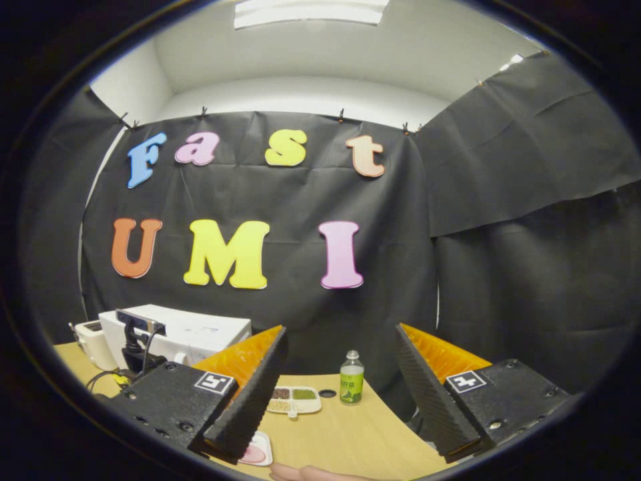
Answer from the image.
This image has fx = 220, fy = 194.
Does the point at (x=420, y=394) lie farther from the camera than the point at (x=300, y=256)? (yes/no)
No
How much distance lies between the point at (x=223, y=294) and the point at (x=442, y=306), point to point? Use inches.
36.7 in
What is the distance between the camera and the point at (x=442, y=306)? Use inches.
31.8 in
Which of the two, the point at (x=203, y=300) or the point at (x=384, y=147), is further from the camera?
The point at (x=384, y=147)
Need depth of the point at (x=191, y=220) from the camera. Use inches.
30.4 in
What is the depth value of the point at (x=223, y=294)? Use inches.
29.2 in
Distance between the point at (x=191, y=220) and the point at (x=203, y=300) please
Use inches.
14.7 in
